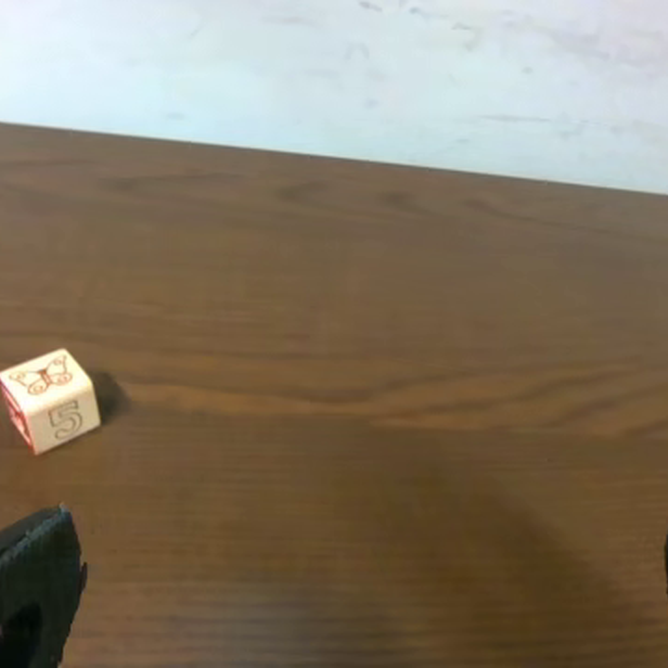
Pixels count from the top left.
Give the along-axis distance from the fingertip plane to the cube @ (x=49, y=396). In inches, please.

5.9

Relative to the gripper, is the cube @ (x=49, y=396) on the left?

yes

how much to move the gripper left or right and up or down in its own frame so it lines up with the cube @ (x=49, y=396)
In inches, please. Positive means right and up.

(-5.3, -2.4)

